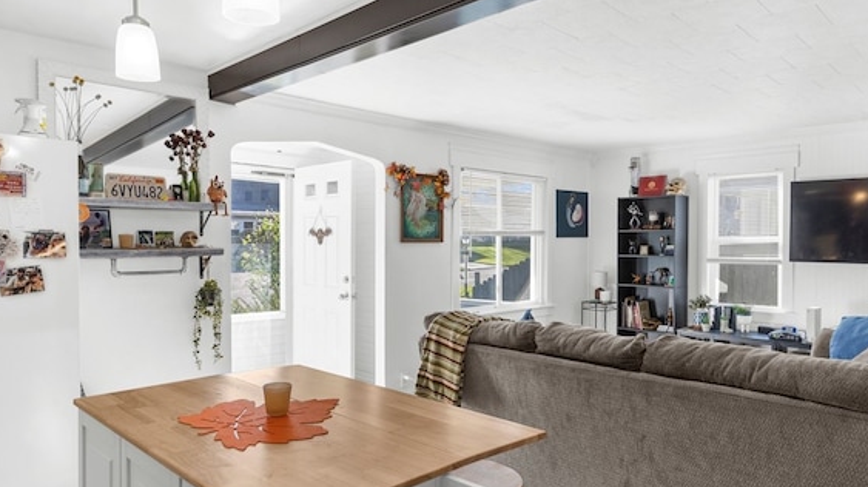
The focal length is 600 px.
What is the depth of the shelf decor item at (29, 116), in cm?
261.9
